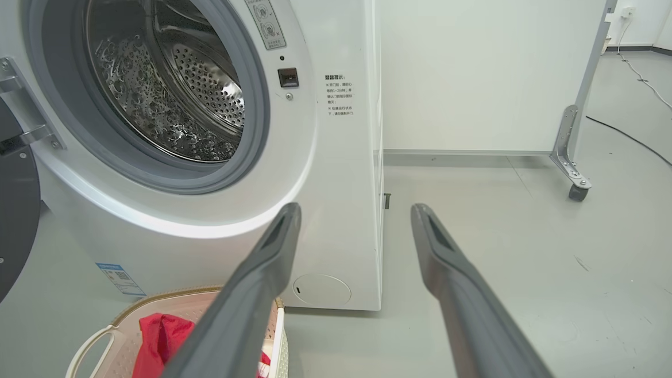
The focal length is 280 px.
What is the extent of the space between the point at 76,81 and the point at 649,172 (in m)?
1.478

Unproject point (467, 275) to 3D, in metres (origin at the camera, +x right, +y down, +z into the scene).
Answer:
(0.037, 0.024, 0.077)

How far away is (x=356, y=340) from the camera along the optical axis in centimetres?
51.8

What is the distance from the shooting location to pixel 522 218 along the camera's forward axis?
75.7 cm

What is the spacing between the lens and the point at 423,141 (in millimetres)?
944

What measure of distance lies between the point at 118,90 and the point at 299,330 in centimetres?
60.9

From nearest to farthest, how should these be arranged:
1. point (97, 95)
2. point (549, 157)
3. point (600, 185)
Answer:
point (97, 95) → point (600, 185) → point (549, 157)

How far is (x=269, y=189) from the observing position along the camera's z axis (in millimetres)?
420

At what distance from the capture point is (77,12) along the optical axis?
1.281ft

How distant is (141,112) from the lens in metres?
0.622

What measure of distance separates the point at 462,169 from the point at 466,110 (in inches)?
8.90

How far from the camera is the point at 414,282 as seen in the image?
616 millimetres

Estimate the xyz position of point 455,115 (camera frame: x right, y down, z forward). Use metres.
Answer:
(0.366, -0.229, 0.873)

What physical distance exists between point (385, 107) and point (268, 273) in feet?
2.910

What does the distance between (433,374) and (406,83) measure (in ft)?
2.449

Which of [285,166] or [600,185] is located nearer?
[285,166]

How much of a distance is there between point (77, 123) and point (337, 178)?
0.384 m

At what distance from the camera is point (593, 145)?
41.09 inches

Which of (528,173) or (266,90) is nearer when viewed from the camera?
(266,90)

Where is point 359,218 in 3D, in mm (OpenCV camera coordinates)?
(34, 42, 409)

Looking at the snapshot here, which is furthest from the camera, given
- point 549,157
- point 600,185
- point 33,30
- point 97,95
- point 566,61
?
point 549,157

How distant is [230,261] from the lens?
0.494 metres

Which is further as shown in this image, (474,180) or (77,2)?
(474,180)
